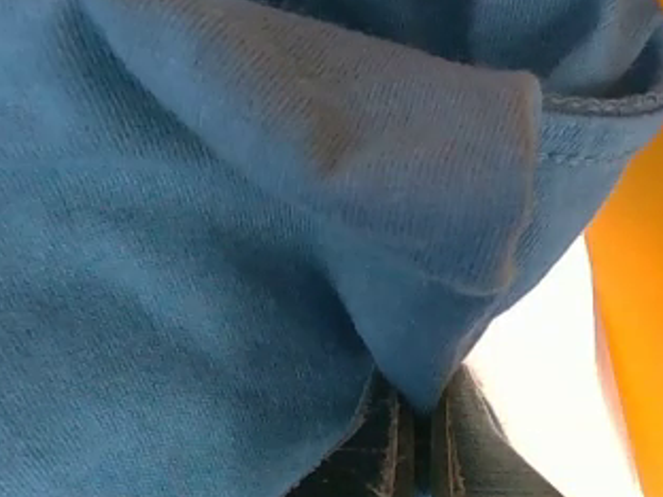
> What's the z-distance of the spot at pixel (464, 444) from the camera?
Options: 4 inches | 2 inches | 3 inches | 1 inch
4 inches
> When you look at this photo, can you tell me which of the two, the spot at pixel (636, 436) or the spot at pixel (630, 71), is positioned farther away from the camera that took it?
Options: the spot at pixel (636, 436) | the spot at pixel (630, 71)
the spot at pixel (636, 436)
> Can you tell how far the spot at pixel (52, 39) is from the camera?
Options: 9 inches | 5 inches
5 inches
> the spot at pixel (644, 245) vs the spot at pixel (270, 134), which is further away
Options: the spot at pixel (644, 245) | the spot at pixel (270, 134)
the spot at pixel (644, 245)
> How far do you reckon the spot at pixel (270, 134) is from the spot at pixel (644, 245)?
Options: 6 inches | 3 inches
3 inches
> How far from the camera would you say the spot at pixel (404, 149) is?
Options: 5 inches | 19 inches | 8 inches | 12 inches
5 inches
